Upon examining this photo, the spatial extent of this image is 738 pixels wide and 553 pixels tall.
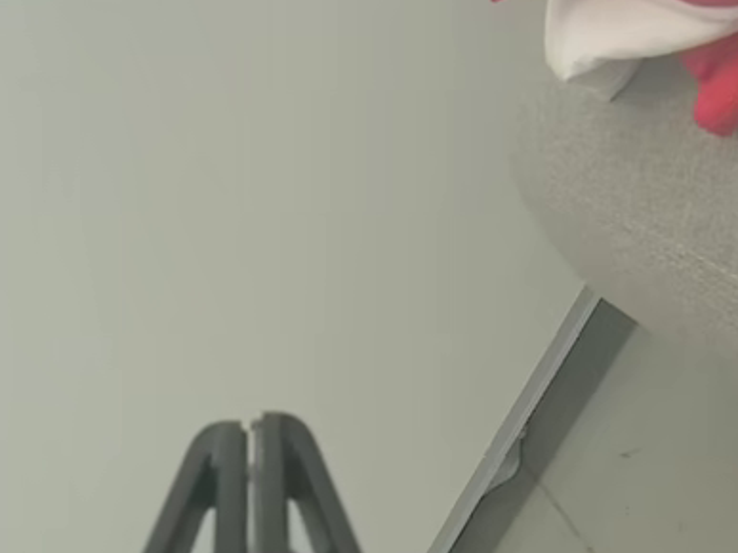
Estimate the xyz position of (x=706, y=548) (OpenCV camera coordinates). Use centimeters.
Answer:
(26.1, 21.3, 75.2)

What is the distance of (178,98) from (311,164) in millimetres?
122

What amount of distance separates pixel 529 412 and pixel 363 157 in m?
0.296

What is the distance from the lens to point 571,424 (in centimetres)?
96.8

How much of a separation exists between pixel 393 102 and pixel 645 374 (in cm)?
35.1

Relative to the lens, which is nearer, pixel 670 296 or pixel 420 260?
pixel 670 296

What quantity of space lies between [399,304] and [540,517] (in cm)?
28.3

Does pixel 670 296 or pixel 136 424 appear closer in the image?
pixel 670 296

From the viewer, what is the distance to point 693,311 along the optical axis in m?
0.353

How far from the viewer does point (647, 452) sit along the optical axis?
0.859 m

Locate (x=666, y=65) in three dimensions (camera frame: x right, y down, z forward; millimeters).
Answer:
(110, -78, 377)

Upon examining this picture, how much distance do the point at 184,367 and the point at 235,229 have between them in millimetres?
129

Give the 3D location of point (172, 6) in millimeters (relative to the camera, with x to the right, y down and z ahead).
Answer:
(-152, -206, 727)

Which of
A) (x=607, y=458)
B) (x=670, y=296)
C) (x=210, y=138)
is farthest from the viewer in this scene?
(x=607, y=458)

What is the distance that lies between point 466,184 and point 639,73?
433 mm

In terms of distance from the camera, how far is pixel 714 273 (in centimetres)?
33.4

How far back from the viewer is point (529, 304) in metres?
0.871

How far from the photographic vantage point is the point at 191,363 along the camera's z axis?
2.643 feet

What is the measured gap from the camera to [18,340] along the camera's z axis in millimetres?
762

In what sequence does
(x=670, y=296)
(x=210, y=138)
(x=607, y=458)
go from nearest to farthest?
(x=670, y=296), (x=210, y=138), (x=607, y=458)

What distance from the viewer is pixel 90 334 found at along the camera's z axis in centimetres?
77.6

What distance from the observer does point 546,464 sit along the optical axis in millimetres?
972

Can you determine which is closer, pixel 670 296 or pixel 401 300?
pixel 670 296
